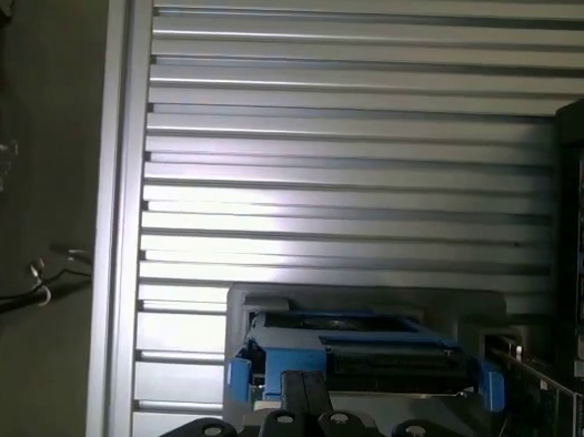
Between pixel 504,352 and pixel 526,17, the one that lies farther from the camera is pixel 526,17.
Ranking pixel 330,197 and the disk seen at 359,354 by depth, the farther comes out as pixel 330,197.
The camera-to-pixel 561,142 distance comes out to 0.339 metres.
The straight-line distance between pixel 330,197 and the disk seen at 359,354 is 0.169 metres.
